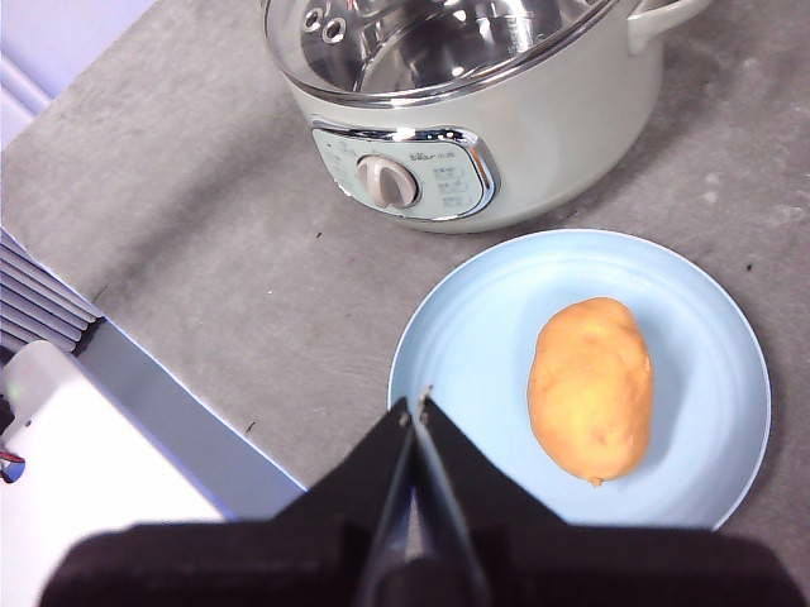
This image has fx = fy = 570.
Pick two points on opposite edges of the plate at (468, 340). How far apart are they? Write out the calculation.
Real span ≈ 19.7 cm
Opposite edges: (449, 274), (754, 473)
Span in pixels = √((754 − 449)² + (473 − 274)²) = 364 px
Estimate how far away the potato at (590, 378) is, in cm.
28.3
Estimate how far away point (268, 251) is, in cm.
46.7
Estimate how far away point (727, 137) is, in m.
0.38
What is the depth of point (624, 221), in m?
0.38
